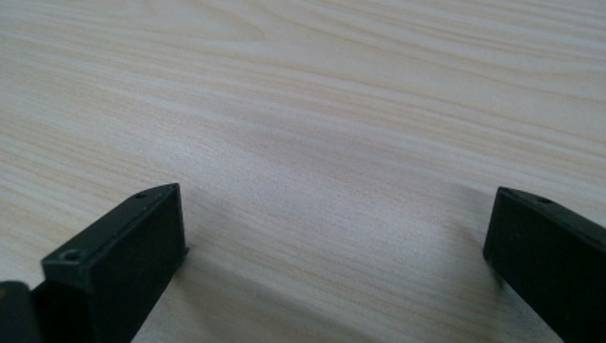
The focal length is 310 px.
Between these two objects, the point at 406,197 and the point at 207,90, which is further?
the point at 207,90

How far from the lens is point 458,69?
0.135 m

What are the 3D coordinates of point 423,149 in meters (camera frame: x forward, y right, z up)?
(0.118, 0.046, 0.008)

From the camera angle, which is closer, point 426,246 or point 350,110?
point 426,246

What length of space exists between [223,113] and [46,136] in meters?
0.069

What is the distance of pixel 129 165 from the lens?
114 millimetres

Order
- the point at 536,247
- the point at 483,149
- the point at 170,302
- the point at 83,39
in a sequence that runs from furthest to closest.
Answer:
1. the point at 83,39
2. the point at 483,149
3. the point at 170,302
4. the point at 536,247

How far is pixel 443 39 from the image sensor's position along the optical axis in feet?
0.469

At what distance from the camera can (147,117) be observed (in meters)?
0.123

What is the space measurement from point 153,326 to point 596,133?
17.2cm

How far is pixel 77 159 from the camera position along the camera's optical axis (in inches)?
4.53

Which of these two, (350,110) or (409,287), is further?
(350,110)

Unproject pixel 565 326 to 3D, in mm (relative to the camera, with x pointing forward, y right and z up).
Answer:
(64, 54, -32)

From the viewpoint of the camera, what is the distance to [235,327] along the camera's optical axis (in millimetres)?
91

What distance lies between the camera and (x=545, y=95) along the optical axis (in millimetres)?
129

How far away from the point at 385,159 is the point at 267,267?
0.057 meters

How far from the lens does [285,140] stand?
4.67 inches

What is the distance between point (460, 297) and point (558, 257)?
0.038 metres

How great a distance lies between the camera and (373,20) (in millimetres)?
148

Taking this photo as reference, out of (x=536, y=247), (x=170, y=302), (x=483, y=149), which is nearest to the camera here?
(x=536, y=247)

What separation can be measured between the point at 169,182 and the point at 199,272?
1.35 inches

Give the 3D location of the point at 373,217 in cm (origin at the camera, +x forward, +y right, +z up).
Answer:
(10.6, 2.4, -1.6)

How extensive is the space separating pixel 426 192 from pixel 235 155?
0.071 meters
